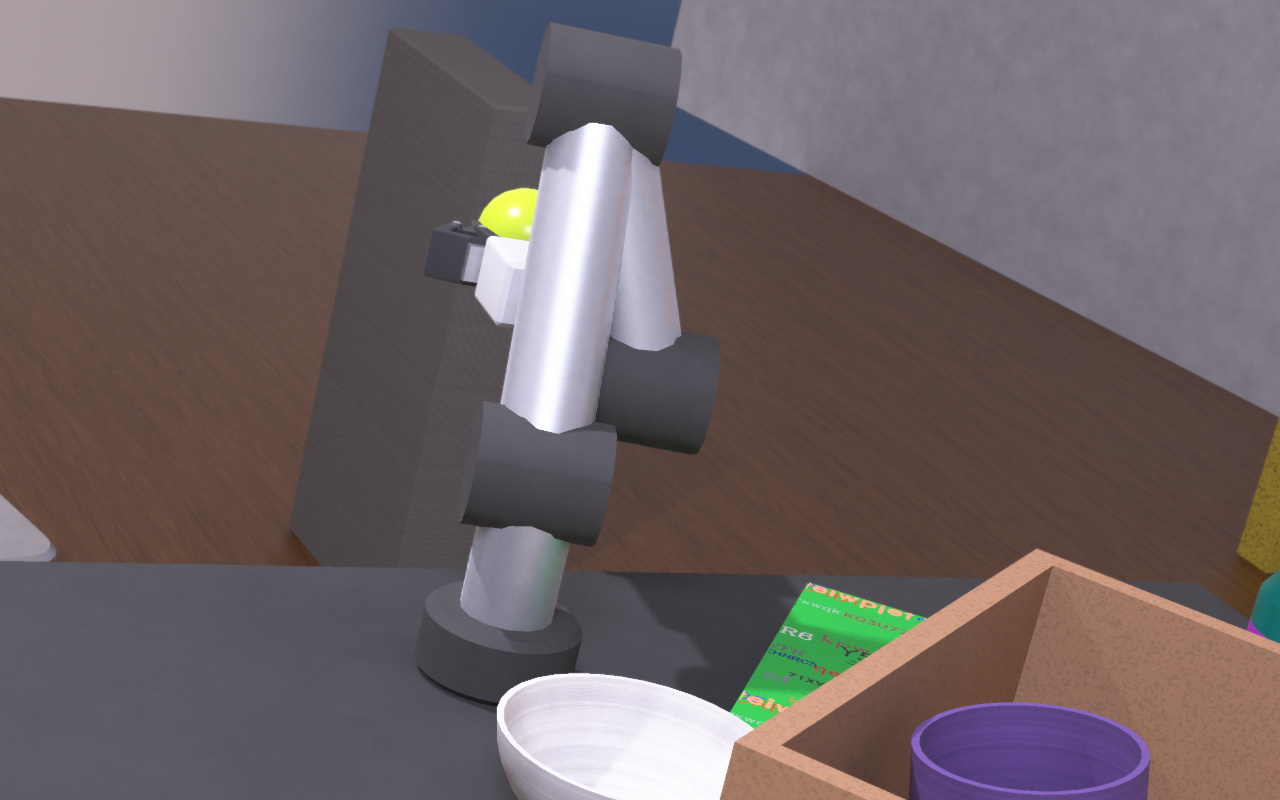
Q: i need the depth for pixel <710, 429>
I need it in m.
A: 4.65 m
Q: If I'm looking through this camera, how far away is pixel <471, 274>? I need it in m.
A: 1.61 m
Q: Can you tell me which is farther away, pixel <1234, 543> or pixel <798, 759>?
A: pixel <1234, 543>
Q: Of pixel <506, 352> and pixel <1016, 794>, which is a longer way from the camera?
A: pixel <506, 352>
Q: Guess how far pixel <1258, 625> is from the lens. I need it in m.
A: 1.46 m
